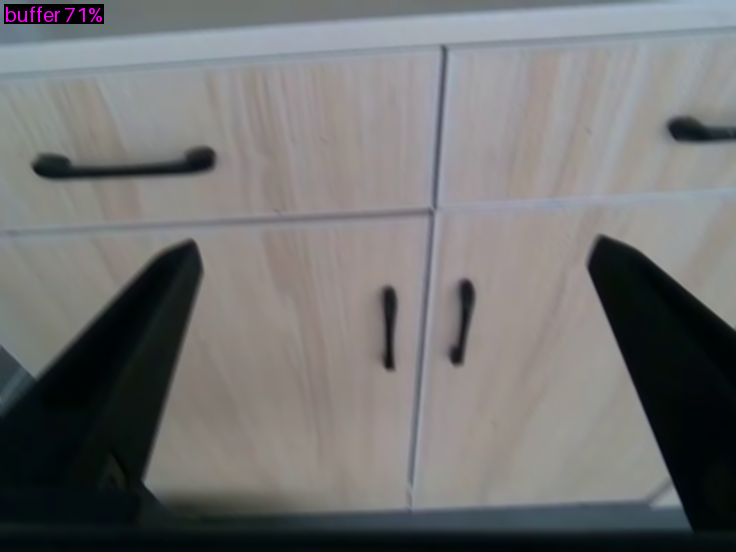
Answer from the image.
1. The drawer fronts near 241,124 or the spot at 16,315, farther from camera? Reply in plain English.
Of the drawer fronts near 241,124 and the spot at 16,315, the one farther from the camera is the spot at 16,315.
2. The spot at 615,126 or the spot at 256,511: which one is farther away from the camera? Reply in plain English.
Looking at the spot at 615,126 and the spot at 256,511, the one further back is the spot at 256,511.
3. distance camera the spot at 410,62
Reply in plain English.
The spot at 410,62 has a depth from the camera of 31.8 cm.
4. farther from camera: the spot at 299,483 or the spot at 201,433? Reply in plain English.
Of the spot at 299,483 and the spot at 201,433, the one farther from the camera is the spot at 299,483.
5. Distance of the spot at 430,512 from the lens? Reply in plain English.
The distance from the camera to the spot at 430,512 comes out to 107.2 cm.
